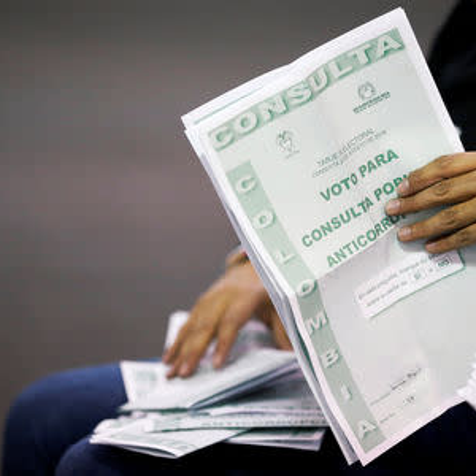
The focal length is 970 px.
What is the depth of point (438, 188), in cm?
82.2
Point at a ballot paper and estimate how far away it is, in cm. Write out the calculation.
Location: (345, 238)
Endpoints: (297, 61), (430, 419)
Apparent size = √((430 − 297)² + (419 − 61)²) = 382 px
Actual size ≈ 32.5 cm
Depth = focal length × actual size ÷ apparent size = 970 × 32.5 ÷ 382 = 82.5 cm
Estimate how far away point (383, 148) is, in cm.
84.2
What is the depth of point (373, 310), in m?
0.829
